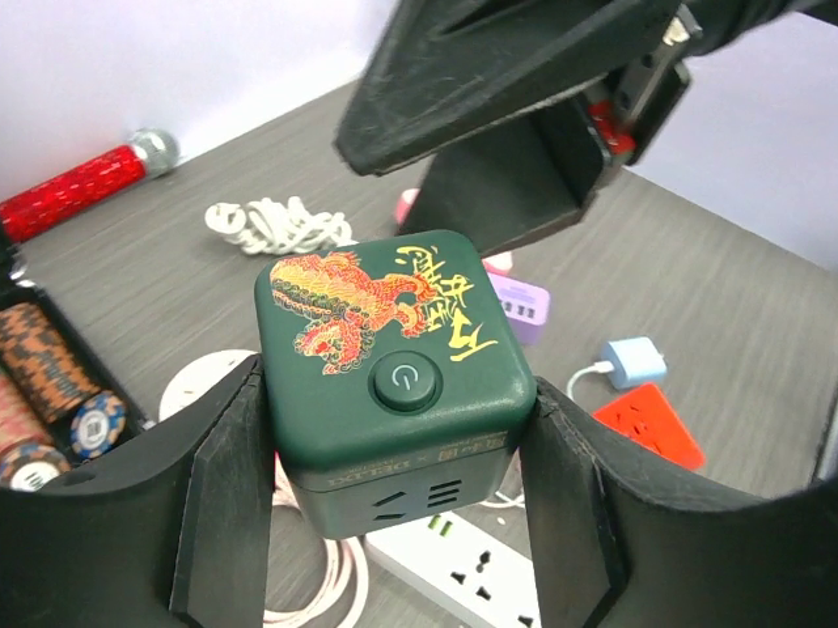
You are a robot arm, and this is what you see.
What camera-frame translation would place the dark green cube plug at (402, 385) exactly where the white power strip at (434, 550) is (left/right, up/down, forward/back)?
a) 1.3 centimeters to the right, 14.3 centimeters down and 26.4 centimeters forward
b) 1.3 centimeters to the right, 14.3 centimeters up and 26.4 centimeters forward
a) 1.3 centimeters to the right, 14.3 centimeters down and 26.4 centimeters forward
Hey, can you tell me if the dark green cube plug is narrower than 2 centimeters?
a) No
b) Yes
a) No
